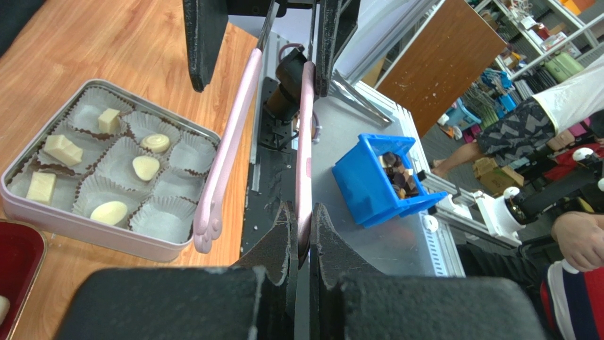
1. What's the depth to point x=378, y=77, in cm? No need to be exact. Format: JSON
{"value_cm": 269}
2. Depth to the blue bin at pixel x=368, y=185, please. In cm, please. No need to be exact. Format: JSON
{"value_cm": 57}
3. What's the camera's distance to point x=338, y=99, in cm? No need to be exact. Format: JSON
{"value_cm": 83}
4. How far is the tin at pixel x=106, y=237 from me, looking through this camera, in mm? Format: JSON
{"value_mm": 322}
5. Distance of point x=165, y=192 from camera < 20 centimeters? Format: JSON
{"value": false}
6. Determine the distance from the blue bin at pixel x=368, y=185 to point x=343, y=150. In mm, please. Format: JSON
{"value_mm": 165}
